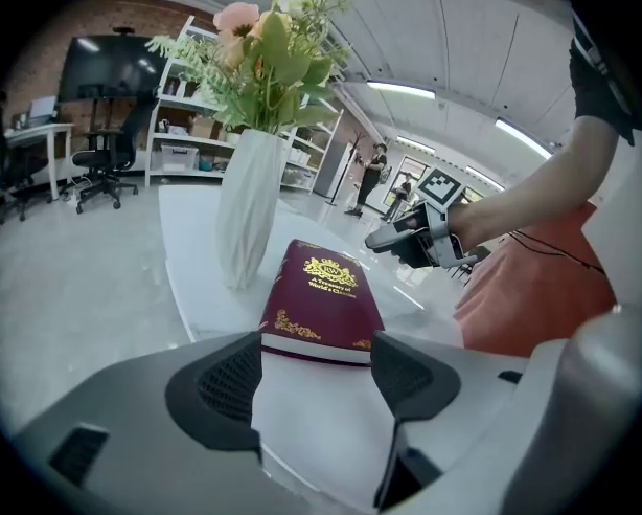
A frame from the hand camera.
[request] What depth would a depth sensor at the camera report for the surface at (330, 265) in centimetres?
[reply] 30.5 cm.
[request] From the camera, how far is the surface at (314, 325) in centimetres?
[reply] 18.2 cm.
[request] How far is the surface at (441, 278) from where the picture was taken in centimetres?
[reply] 269.7 cm.
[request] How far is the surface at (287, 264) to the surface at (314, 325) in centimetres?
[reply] 11.9 cm.
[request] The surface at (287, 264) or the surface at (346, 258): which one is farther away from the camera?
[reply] The surface at (346, 258).
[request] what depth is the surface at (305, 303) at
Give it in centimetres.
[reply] 20.7 cm.
